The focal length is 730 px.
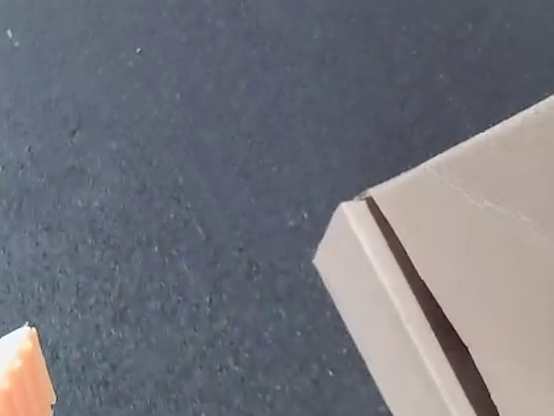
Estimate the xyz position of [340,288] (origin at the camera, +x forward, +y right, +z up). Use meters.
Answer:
(0.234, 0.021, -0.026)

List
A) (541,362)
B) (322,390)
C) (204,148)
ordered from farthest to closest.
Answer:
(204,148)
(322,390)
(541,362)

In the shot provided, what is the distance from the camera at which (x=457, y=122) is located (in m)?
0.281

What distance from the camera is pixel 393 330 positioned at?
18.7cm

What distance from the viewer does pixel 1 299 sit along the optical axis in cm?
25.6

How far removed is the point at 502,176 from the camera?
17.7cm

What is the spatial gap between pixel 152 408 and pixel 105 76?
131mm

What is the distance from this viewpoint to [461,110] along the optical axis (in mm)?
282

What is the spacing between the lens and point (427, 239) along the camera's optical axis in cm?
17.2

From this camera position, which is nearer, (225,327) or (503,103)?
(225,327)

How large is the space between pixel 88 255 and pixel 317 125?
3.94 inches

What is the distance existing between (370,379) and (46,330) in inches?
4.76

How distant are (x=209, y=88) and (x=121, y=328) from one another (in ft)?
0.324

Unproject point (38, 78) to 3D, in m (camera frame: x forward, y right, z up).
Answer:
(0.281, -0.100, 0.054)

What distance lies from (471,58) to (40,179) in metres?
0.182

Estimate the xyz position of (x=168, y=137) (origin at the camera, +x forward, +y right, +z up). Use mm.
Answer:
(275, -42, 27)

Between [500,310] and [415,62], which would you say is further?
[415,62]

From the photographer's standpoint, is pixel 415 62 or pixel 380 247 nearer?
pixel 380 247

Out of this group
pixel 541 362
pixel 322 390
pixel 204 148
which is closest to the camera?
pixel 541 362

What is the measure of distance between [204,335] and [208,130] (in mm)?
78

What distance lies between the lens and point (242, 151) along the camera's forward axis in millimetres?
274

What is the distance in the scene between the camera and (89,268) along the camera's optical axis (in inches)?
10.25

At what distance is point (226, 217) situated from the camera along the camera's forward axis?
0.877ft
